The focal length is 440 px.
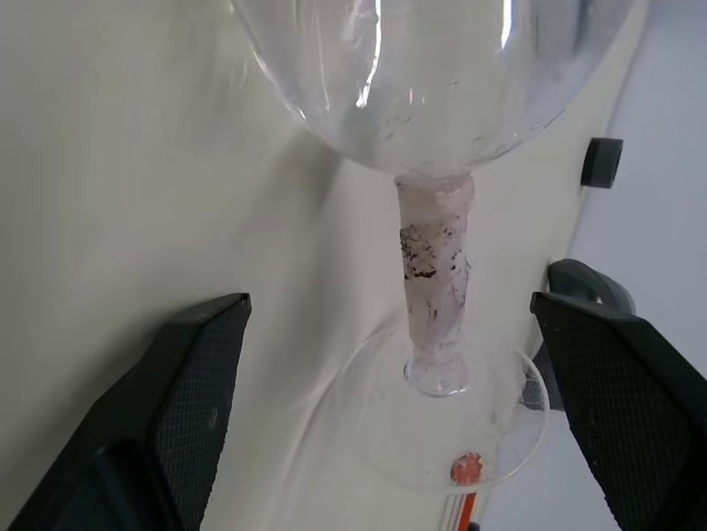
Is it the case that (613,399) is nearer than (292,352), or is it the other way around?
(613,399)

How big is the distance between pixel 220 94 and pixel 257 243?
0.109 ft

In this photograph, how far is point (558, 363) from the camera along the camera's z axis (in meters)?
0.089

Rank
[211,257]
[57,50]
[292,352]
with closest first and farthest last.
[57,50] < [211,257] < [292,352]

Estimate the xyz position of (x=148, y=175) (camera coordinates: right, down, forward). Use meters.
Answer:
(-0.035, -0.016, 0.075)

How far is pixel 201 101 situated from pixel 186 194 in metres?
0.017

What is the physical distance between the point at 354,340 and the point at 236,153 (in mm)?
87

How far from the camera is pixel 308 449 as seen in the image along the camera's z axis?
145 mm

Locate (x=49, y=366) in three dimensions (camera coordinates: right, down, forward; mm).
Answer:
(-48, 16, 69)

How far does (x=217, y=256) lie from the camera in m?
0.091

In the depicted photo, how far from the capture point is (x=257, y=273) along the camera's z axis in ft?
0.339

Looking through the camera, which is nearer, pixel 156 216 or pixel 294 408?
pixel 156 216

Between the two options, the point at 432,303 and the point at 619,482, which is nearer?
the point at 619,482

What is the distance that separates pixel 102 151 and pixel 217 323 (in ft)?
0.110

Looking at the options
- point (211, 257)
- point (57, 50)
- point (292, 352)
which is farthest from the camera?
point (292, 352)

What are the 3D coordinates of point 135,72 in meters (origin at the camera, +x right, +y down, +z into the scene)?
(-0.034, -0.032, 0.070)

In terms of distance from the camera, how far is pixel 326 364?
14.3 centimetres

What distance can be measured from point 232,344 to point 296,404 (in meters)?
0.058

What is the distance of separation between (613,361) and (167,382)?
0.231 ft

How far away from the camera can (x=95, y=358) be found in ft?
0.247

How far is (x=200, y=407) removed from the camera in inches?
2.70

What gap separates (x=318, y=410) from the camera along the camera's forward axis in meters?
0.145

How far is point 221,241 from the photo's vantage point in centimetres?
9.2
